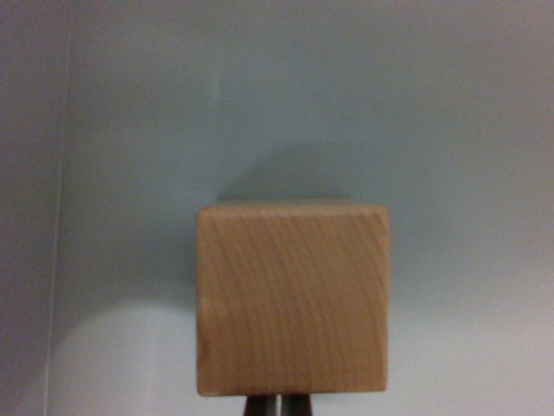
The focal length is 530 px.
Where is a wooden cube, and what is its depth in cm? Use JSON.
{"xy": [293, 286], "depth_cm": 11.6}
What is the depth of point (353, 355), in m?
0.117
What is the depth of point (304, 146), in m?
0.161
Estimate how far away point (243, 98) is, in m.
0.159
